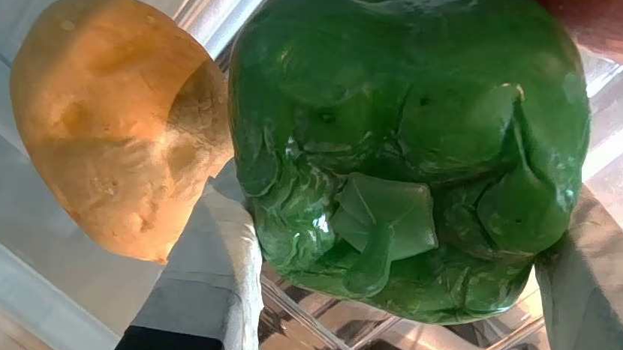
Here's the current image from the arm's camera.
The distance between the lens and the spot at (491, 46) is 8 cm.
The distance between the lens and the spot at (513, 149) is 8 cm.
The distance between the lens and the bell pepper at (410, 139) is 8 cm.
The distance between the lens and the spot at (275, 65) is 8 cm.
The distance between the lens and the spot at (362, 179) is 9 cm.
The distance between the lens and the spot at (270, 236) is 10 cm.
